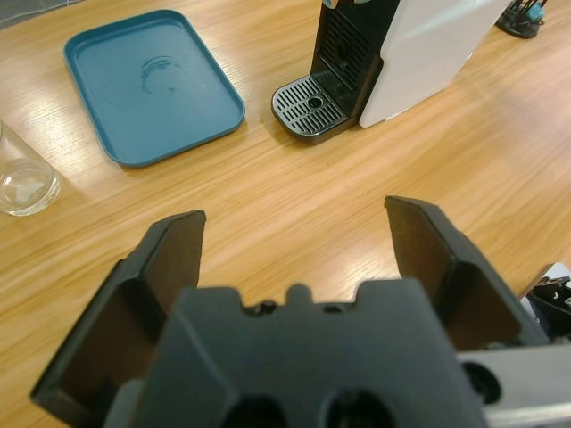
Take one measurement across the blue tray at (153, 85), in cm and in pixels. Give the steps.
Real span: about 17.2 cm
Edge pixels: (86, 110), (214, 59)
Span in pixels = sqrt((214 - 86)^2 + (110 - 59)^2) = 138 px
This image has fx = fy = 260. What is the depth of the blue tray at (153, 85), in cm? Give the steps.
Distance from the camera = focal length * real span / span in pixels = 260 * 17.2 / 138 = 32.4 cm
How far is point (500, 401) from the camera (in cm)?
4.3
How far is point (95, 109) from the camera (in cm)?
32.0
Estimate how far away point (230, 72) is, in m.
0.366
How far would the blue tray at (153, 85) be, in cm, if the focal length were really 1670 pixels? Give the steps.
Distance from the camera = focal length * real span / span in pixels = 1670 * 17.2 / 138 = 208.1 cm
